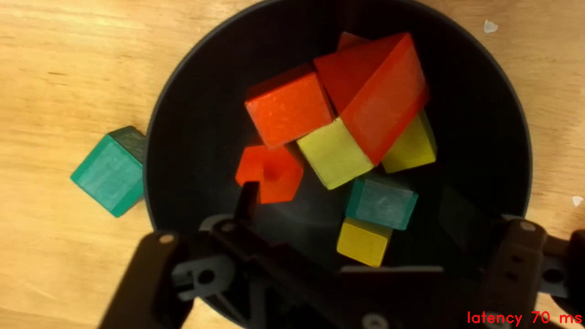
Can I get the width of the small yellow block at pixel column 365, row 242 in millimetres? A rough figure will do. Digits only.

27

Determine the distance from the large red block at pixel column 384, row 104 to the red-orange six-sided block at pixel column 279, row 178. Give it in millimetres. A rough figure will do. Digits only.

70

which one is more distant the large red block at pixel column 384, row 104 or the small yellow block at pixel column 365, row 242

small yellow block

